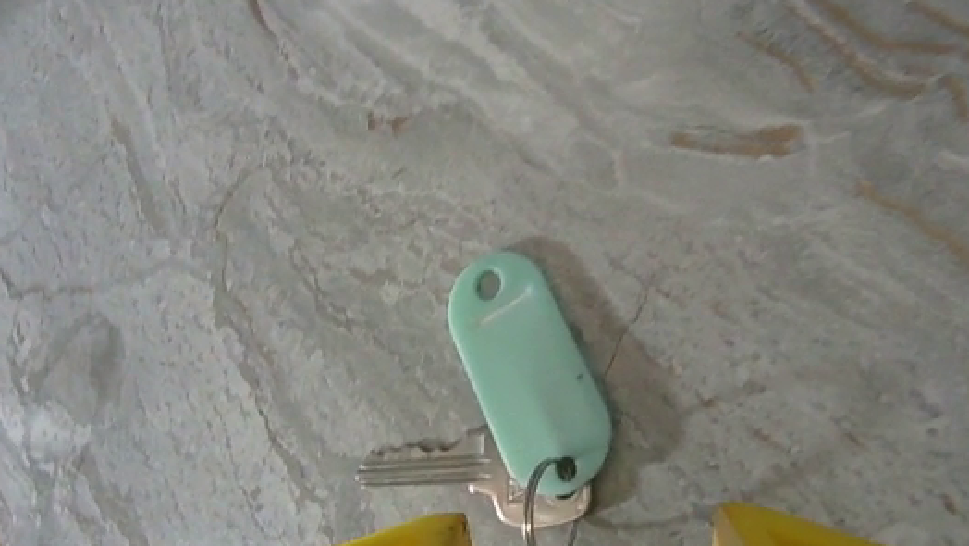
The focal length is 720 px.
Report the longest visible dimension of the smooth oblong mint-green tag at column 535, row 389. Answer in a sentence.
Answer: The object referred to as the smooth oblong mint-green tag at column 535, row 389 is roughly 1.9in long.
